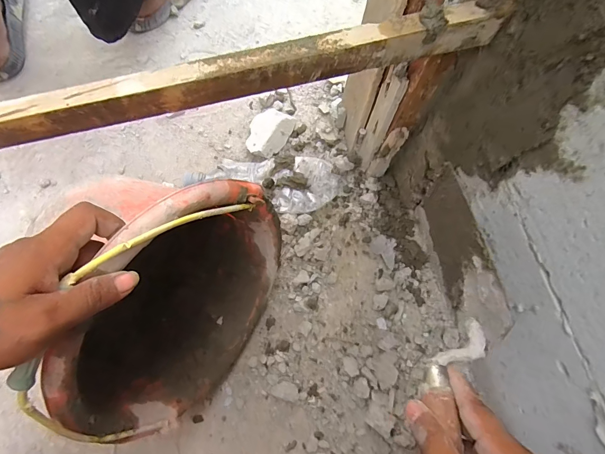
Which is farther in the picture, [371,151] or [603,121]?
[371,151]

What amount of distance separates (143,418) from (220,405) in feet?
0.467

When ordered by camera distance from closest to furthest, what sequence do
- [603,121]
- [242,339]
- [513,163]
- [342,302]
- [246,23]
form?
[603,121]
[513,163]
[242,339]
[342,302]
[246,23]

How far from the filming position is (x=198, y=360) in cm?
45.0

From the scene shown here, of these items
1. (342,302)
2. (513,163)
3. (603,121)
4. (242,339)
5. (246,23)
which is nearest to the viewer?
(603,121)

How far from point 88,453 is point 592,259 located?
1.974 feet

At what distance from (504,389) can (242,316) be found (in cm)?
32.8

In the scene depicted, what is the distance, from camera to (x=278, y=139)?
582 mm

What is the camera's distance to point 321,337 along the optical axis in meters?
0.511

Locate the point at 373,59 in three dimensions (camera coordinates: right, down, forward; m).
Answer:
(0.056, -0.138, 0.299)

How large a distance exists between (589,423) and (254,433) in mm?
358

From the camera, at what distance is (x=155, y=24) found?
25.82 inches

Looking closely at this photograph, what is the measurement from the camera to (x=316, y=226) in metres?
0.560

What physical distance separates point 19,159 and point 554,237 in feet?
2.500

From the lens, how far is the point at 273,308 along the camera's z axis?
0.521 metres

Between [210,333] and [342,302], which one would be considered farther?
[342,302]

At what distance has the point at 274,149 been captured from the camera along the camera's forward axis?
1.912 feet

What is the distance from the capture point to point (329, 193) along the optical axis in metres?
0.550

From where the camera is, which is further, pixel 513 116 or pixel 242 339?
pixel 242 339

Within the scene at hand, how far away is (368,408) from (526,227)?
0.300 metres

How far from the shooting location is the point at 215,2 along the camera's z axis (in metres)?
0.696

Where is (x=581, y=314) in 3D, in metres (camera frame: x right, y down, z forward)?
(0.220, 0.070, 0.305)

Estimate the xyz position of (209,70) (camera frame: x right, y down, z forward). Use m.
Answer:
(-0.072, -0.120, 0.263)
